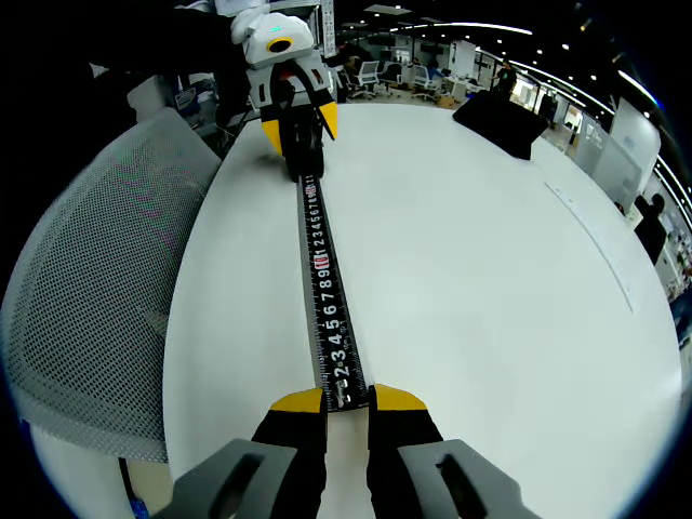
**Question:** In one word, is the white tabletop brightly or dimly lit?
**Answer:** Brightly

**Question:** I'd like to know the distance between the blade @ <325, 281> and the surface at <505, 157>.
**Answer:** 42.4 cm

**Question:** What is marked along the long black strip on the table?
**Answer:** White and red numbers with tick marks

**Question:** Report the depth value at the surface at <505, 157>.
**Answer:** 32.1 cm

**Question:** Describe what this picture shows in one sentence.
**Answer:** A wide-angle view of an office shows a black measuring tape stretched across a white table between the camera's gripper and another white, black and yellow gripper, with a mesh chair at the left.

